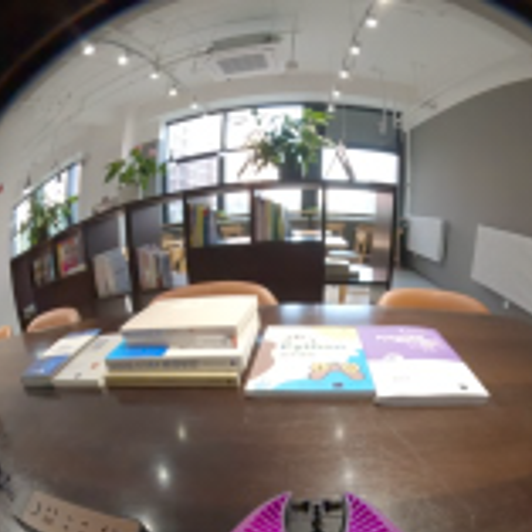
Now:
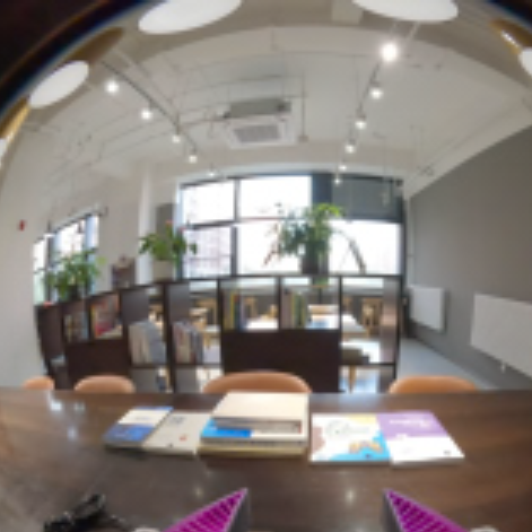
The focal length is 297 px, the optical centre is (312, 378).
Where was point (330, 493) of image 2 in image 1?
[269, 443]
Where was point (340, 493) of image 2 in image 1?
[286, 443]
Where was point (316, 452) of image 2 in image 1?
[258, 377]
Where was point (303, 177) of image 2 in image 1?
[294, 107]
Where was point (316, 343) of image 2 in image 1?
[296, 258]
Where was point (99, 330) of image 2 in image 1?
[65, 267]
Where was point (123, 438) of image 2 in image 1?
[36, 374]
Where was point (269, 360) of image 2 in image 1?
[241, 279]
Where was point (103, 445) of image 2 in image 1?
[22, 385]
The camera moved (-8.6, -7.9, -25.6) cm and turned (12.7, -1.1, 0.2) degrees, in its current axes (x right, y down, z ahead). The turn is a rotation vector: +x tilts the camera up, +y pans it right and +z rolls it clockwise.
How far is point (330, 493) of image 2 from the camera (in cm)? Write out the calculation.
Match in image 1: (269, 443)
Lens distortion: too large to triangulate
Depth by eye ≈ 58.7 cm
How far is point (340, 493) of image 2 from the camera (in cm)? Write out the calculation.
Match in image 1: (286, 443)
Lens distortion: too large to triangulate
Depth by eye ≈ 58.7 cm
